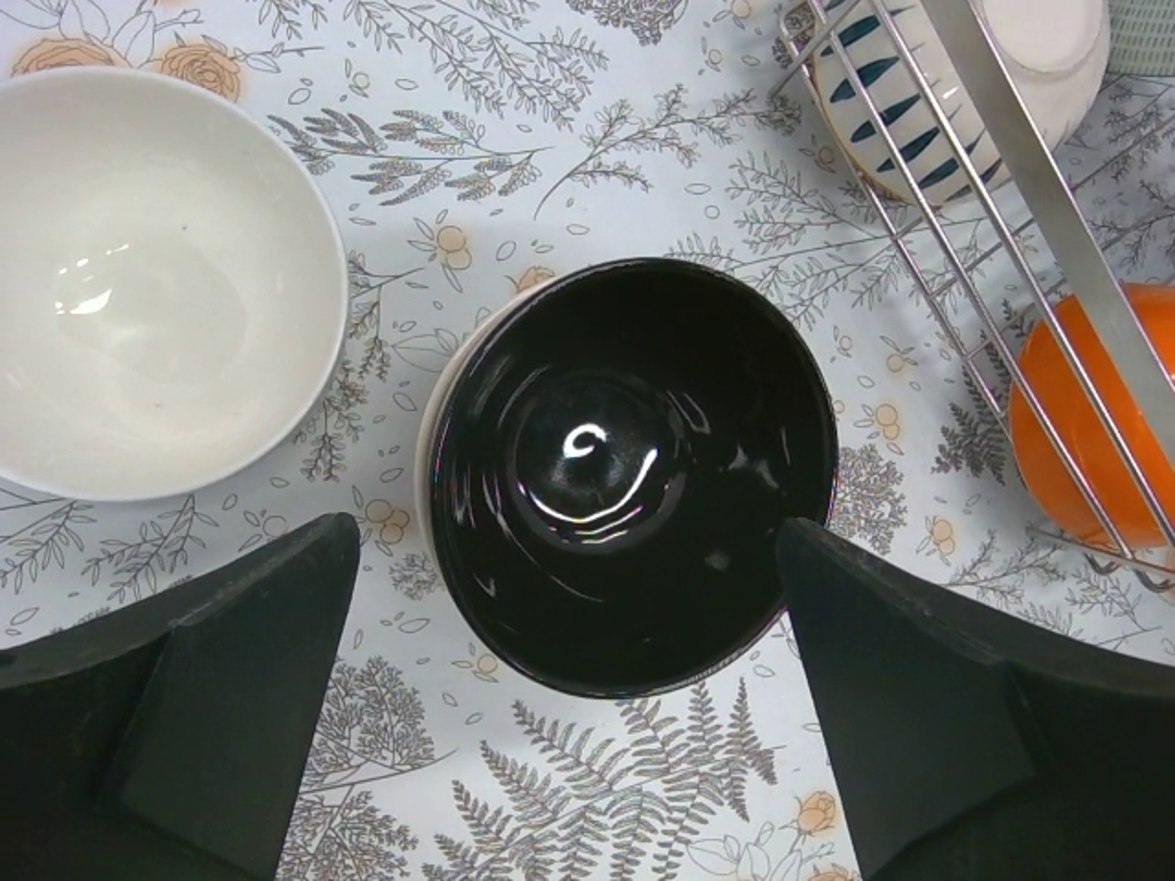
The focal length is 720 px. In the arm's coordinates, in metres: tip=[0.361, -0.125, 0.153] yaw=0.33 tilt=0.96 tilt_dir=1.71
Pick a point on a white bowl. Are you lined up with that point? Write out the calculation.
White bowl: pixel (173, 267)
Where the gripper would land if lowered vertically: (514, 522)
Offset right in the picture ≈ -0.107 m
Offset up in the picture ≈ 0.083 m
Picture right, in the arm's axes = (cos(yaw), sin(yaw)) = (cos(0.33), sin(0.33)) = (0.946, 0.324)
Picture up, in the arm's axes = (-sin(yaw), cos(yaw)) = (-0.324, 0.946)
Move = offset right × picture right + offset up × picture up = -0.107 × (0.946, 0.324) + 0.083 × (-0.324, 0.946) = (-0.128, 0.044) m
New position = tip + move = (0.361, -0.125) + (-0.128, 0.044) = (0.233, -0.081) m
Length of the move = √((-0.128)² + 0.044²) = 0.135 m
Lined up (within 0.02 m)? 0.135 ≥ 0.02, so no
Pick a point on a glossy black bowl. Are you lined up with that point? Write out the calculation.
Glossy black bowl: pixel (634, 430)
Where the gripper would land if lowered vertically: (514, 522)
Offset right in the picture ≈ 0.039 m
Offset up in the picture ≈ 0.028 m
Picture right, in the arm's axes = (cos(yaw), sin(yaw)) = (cos(0.33), sin(0.33)) = (0.946, 0.324)
Picture up, in the arm's axes = (-sin(yaw), cos(yaw)) = (-0.324, 0.946)
Move = offset right × picture right + offset up × picture up = 0.039 × (0.946, 0.324) + 0.028 × (-0.324, 0.946) = (0.028, 0.039) m
New position = tip + move = (0.361, -0.125) + (0.028, 0.039) = (0.389, -0.086) m
Length of the move = √(0.028² + 0.039²) = 0.048 m
Lined up (within 0.02 m)? 0.048 ≥ 0.02, so no
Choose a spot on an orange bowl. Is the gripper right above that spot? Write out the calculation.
Orange bowl: pixel (1054, 384)
Where the gripper would land if lowered vertically: (514, 522)
Offset right in the picture ≈ 0.225 m
Offset up in the picture ≈ 0.052 m
Picture right, in the arm's axes = (cos(yaw), sin(yaw)) = (cos(0.33), sin(0.33)) = (0.946, 0.324)
Picture up, in the arm's axes = (-sin(yaw), cos(yaw)) = (-0.324, 0.946)
Move = offset right × picture right + offset up × picture up = 0.225 × (0.946, 0.324) + 0.052 × (-0.324, 0.946) = (0.196, 0.122) m
New position = tip + move = (0.361, -0.125) + (0.196, 0.122) = (0.557, -0.003) m
Length of the move = √(0.196² + 0.122²) = 0.231 m
Lined up (within 0.02 m)? 0.231 ≥ 0.02, so no
